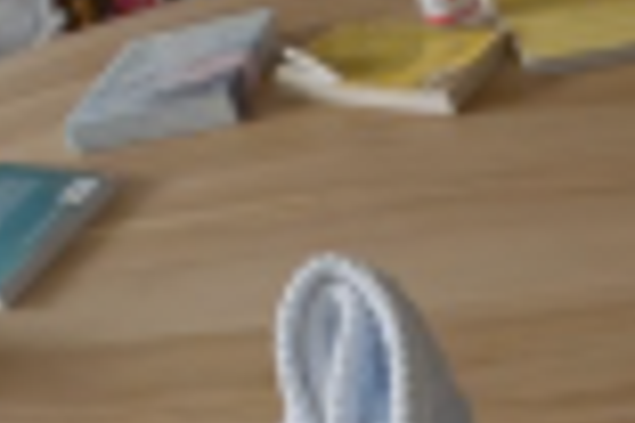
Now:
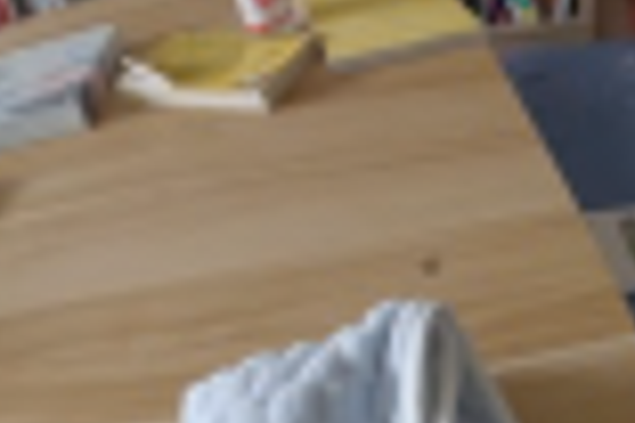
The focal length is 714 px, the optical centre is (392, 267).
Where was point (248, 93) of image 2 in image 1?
[430, 93]
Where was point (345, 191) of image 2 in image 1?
[551, 220]
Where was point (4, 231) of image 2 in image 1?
[133, 238]
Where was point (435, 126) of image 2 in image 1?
out of view
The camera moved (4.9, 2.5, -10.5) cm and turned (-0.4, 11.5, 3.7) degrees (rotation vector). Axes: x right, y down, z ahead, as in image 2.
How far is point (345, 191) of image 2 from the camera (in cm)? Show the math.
Match in image 1: (551, 220)
Lens distortion: small
Without the rotation = (551, 220) rotated by (0.4, -11.5, -3.7) degrees = (402, 211)
Disparity in x = 402 − 345 = 57 px
Pixels from centre = 402 − 392 = 10 px
Depth = (focal length × move right − pixels from centre × move ahead) / disparity = (714 × 4.9 − 10 × (-10.5)) / 57 = (3498.6 − (-105)) / 57 = 3603.6 / 57 = 63.2 cm
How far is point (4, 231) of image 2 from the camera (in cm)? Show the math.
Match in image 1: (133, 238)
Lens distortion: too large to triangulate
Depth by eye ≈ 65.0 cm
